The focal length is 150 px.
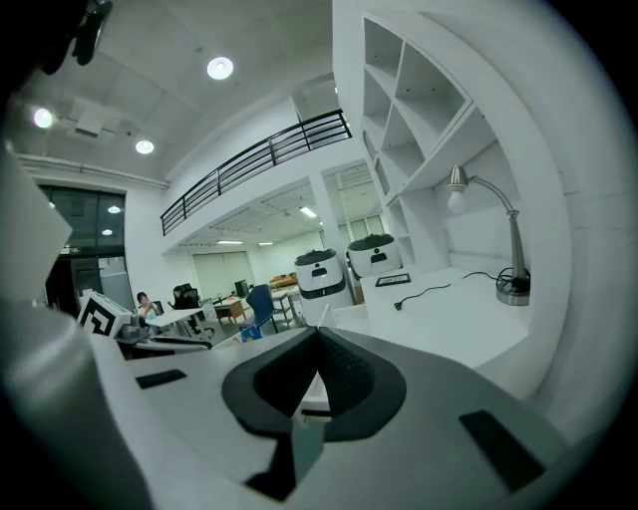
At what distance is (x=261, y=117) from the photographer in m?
2.760

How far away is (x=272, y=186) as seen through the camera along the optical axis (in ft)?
8.256

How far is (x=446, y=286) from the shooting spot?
0.533 meters

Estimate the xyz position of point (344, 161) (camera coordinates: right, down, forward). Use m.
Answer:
(0.412, -1.479, 2.217)

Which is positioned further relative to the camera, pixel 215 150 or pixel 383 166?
pixel 215 150

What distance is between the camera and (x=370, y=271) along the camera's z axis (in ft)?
4.881

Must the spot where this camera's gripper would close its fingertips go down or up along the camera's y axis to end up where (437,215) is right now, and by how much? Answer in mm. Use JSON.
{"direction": "up", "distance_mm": 277}

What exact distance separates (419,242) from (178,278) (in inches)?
244.67

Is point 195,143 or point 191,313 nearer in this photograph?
point 191,313

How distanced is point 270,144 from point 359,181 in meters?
2.088

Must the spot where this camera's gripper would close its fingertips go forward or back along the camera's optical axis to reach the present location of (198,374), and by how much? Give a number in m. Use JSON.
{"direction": "back", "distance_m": 0.061}

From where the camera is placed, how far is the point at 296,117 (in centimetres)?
263.0

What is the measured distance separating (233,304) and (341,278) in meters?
2.781

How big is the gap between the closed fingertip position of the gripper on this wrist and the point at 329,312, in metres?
0.724

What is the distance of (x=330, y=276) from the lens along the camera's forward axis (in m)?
1.619

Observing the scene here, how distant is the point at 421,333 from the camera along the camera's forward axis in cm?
34.0

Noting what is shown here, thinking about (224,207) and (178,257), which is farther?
(178,257)

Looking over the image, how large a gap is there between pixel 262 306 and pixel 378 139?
2.152 meters

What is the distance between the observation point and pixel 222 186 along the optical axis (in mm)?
2934

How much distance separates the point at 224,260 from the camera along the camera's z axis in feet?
18.164

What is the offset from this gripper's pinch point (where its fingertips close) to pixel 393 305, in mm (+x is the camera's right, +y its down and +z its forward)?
(308, 160, 454)

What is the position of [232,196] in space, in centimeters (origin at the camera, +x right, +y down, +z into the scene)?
(-174.8, -114.3, 272.2)

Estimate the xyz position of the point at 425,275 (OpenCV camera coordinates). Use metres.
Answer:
(0.614, 0.130, 0.766)

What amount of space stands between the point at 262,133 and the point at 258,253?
4106 mm

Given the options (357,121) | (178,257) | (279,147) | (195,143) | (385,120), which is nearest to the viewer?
(385,120)

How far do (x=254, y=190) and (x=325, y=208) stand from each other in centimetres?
141.7

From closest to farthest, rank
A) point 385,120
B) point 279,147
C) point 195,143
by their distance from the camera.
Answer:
point 385,120
point 279,147
point 195,143
